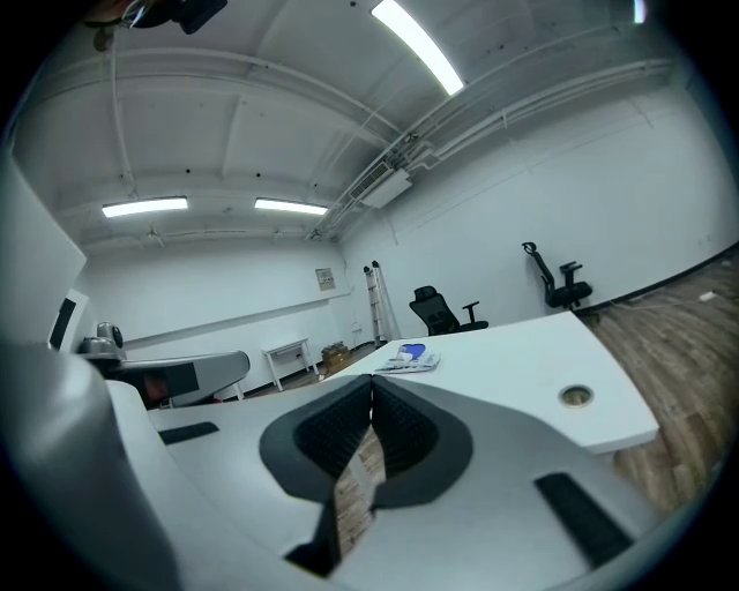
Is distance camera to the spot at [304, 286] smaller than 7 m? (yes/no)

yes

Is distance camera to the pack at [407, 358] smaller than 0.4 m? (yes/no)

no

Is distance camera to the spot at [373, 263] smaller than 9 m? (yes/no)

yes

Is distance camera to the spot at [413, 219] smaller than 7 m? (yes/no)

yes

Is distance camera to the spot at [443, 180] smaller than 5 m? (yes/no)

yes

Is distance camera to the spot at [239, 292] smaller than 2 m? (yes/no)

no

